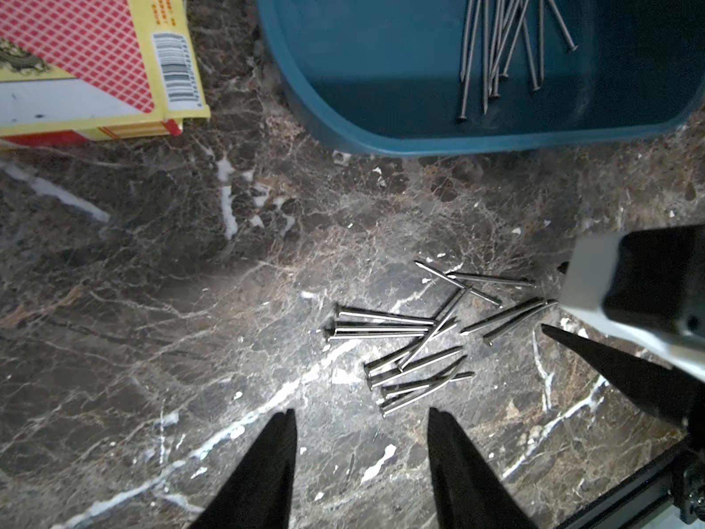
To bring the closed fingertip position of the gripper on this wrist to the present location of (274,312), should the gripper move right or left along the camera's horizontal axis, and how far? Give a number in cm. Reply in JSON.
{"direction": "left", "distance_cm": 4.8}

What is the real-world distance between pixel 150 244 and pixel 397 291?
0.138 meters

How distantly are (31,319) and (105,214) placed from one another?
0.181 ft

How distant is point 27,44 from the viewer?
11.6 centimetres

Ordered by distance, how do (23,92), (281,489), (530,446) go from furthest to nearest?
(530,446) → (23,92) → (281,489)

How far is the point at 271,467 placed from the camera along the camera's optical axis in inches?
2.93

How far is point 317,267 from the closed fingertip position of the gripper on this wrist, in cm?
9.5

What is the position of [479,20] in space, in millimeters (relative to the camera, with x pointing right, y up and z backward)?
(80, 144, -180)

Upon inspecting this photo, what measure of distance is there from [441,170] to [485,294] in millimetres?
88

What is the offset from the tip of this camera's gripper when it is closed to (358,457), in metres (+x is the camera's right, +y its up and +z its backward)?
(0.001, -0.071, -0.103)

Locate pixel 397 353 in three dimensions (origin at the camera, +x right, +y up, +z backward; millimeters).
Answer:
(30, -55, -198)

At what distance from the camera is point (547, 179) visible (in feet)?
0.704

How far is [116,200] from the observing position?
0.478ft

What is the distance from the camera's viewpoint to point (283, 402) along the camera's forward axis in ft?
0.592

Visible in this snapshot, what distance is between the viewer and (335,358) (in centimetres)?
18.6

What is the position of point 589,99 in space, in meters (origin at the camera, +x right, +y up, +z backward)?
(0.171, 0.111, -0.204)

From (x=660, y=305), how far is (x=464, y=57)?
166mm

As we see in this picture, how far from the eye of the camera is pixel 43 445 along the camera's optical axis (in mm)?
151

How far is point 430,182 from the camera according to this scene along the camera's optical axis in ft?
0.620

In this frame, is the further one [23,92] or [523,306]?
[523,306]

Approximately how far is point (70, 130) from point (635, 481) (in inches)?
19.45

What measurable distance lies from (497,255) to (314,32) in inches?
6.88

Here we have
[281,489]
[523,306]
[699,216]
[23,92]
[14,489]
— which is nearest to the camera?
[281,489]

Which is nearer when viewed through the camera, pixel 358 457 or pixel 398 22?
pixel 398 22

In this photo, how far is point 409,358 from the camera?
7.67 inches

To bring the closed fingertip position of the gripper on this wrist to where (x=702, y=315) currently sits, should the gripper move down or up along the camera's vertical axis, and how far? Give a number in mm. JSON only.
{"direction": "up", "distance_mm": 35}

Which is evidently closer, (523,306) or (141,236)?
(141,236)
